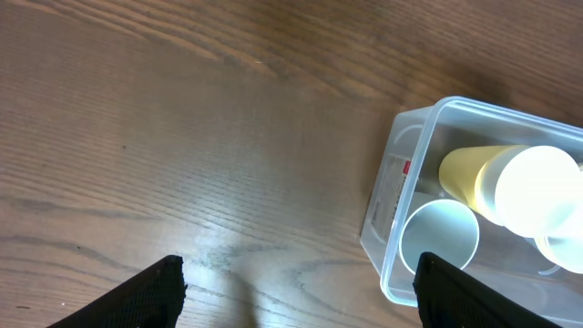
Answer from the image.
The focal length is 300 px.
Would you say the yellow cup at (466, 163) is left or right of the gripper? right
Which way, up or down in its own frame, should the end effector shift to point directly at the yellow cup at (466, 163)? down
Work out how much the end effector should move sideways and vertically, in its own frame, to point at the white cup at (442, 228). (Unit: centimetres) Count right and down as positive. (15.0, 11.7)
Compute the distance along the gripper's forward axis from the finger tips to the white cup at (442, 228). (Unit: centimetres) 16.8
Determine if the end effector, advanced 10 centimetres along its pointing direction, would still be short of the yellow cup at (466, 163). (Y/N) Y
